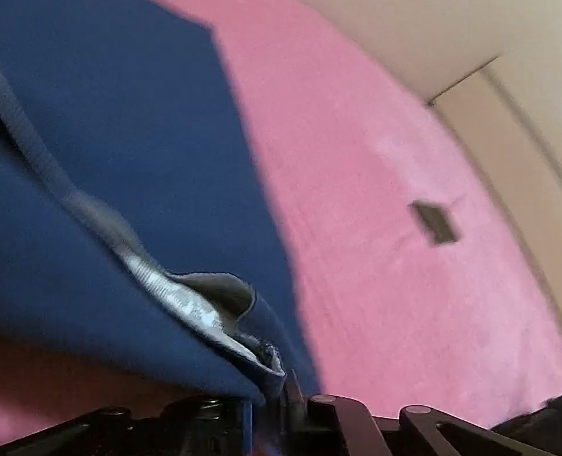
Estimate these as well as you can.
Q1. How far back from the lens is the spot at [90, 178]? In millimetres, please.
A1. 184 millimetres

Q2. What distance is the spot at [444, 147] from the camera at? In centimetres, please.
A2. 126.6 centimetres

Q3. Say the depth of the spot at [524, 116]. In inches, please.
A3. 65.0 inches

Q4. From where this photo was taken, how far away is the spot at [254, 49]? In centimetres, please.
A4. 55.6 centimetres

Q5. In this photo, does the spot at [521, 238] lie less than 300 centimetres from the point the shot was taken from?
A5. yes

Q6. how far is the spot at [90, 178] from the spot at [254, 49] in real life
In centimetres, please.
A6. 43.6 centimetres

